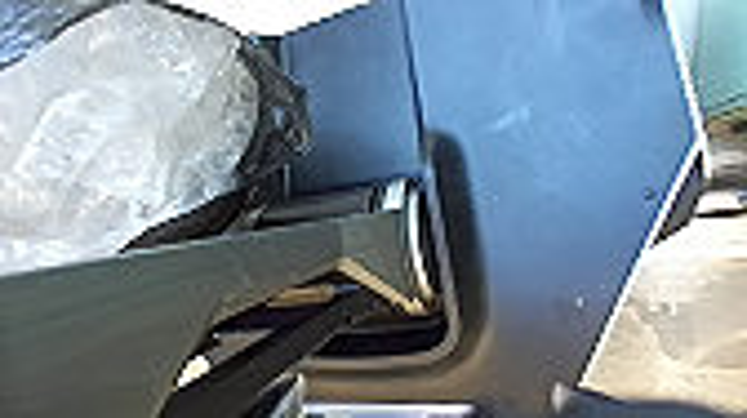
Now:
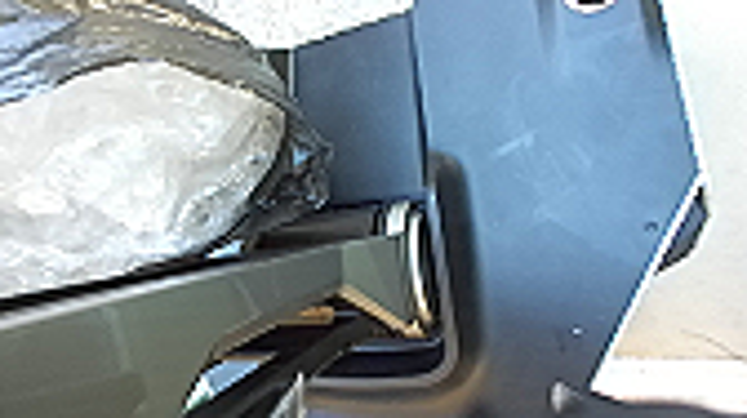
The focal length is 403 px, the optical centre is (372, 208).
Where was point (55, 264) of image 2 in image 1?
[50, 249]
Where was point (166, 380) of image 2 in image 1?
[163, 344]
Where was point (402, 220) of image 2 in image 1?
[399, 197]
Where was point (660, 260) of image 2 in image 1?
[660, 226]
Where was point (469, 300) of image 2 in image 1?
[471, 275]
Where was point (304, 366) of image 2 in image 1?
[306, 340]
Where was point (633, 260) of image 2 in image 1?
[632, 227]
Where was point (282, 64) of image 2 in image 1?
[274, 50]
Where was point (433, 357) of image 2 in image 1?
[434, 336]
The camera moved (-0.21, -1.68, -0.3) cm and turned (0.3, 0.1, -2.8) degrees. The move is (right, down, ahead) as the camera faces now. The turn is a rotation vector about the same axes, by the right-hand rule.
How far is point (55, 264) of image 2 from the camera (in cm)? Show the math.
Same point in image 1: (50, 249)
Lens distortion: small
With the camera's turn undone = (50, 249) rotated by (-0.3, -0.1, 2.8) degrees = (47, 235)
Shift in y = 235 - 264 = -29 px
Pixels from centre = 235 - 208 = 27 px
Depth = (focal length * move down - pixels from centre * move ahead) / shift = (403 * (-1.68) - 27 * (-0.3)) / (-29) = (-677.04 - (-8.1)) / (-29) = -668.94 / (-29) = 23.1 cm
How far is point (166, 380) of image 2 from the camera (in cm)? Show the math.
Same point in image 1: (163, 344)
Lens distortion: small
With the camera's turn undone = (163, 344) rotated by (-0.3, -0.1, 2.8) degrees = (155, 336)
Shift in y = 336 - 380 = -44 px
Pixels from centre = 336 - 208 = 128 px
Depth = (focal length * move down - pixels from centre * move ahead) / shift = (403 * (-1.68) - 128 * (-0.3)) / (-44) = (-677.04 - (-38.4)) / (-44) = -638.64 / (-44) = 14.5 cm
